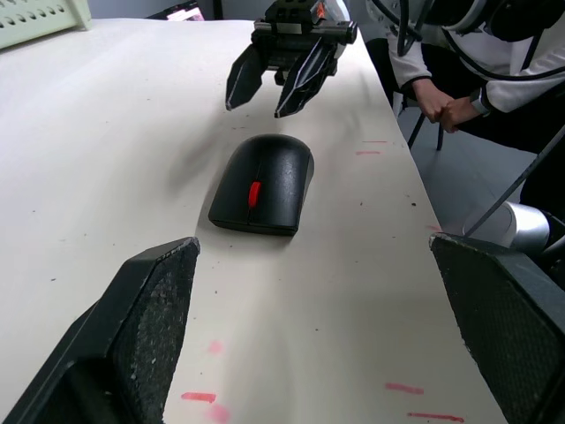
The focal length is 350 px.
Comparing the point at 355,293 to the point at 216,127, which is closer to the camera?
the point at 355,293

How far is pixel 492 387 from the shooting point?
0.07 metres

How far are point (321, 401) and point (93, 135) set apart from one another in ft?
1.02

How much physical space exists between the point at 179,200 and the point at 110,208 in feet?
0.16

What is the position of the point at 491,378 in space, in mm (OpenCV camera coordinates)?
(45, 36, 74)

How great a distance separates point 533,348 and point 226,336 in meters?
0.13

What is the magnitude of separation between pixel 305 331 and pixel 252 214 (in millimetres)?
79

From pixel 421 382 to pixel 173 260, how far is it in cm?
12.4

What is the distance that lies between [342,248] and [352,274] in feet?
0.07

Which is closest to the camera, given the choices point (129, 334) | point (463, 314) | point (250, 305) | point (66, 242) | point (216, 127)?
point (129, 334)

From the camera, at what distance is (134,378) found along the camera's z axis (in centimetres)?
6.2

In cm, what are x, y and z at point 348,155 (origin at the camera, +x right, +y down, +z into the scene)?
(5.5, -4.8, 29.3)

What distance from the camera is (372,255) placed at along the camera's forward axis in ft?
0.68

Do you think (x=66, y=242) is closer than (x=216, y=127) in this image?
Yes

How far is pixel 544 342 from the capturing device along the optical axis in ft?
0.20

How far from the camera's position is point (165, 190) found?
26.0cm

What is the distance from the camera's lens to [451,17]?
282 millimetres

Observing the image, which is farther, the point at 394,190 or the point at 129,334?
the point at 394,190

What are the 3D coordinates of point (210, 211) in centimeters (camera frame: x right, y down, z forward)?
(-4.7, 0.0, 22.6)

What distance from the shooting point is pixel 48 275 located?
198mm

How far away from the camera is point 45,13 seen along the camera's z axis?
1.846 feet

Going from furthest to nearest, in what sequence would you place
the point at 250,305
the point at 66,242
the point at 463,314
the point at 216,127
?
the point at 216,127
the point at 66,242
the point at 250,305
the point at 463,314

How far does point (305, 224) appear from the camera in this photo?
0.750 ft
